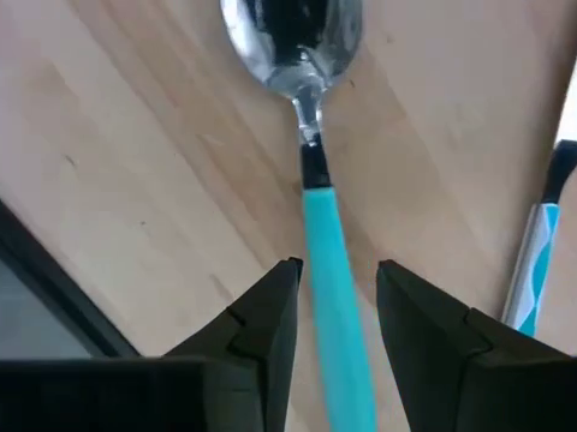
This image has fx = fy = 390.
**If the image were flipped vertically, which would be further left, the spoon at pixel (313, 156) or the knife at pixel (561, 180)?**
the spoon

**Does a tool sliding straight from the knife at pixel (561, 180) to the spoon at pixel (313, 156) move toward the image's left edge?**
yes

